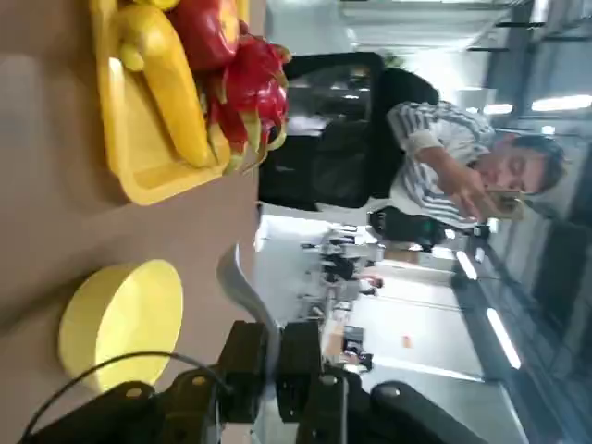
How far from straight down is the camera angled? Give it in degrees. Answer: 77°
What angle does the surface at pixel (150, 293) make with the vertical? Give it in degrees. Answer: 31°
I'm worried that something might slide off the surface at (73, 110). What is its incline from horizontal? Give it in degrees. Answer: 0°
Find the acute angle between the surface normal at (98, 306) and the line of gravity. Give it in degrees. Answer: 73°
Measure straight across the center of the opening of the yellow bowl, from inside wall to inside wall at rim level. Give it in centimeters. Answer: 11.2 centimeters
